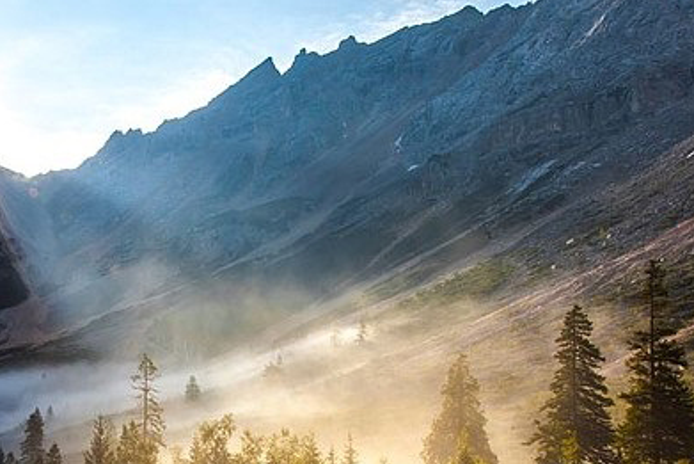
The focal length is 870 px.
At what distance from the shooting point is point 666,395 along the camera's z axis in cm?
5651

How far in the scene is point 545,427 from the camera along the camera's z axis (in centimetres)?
6505

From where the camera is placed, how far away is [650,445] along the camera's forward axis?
5568 cm

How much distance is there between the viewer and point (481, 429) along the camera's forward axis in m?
77.4

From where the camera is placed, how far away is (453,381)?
80.4m

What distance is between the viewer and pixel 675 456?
56.0 meters
